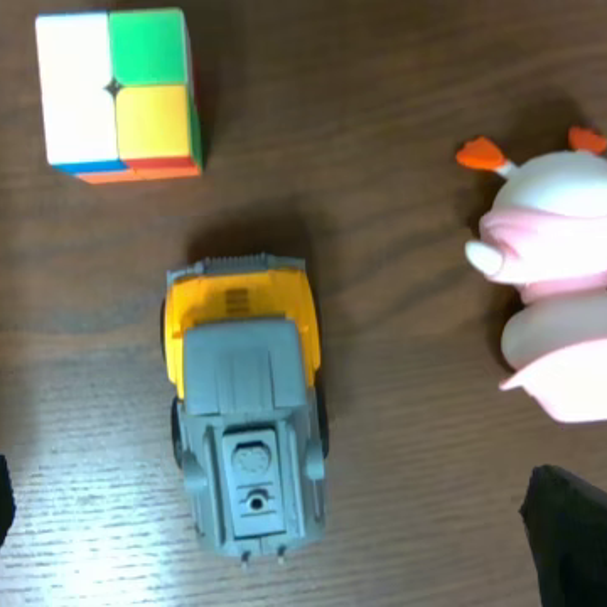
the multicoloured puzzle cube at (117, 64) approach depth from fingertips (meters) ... 0.13
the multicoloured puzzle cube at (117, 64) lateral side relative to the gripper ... left
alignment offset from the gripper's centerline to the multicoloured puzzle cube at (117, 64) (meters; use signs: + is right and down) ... -0.05, -0.07
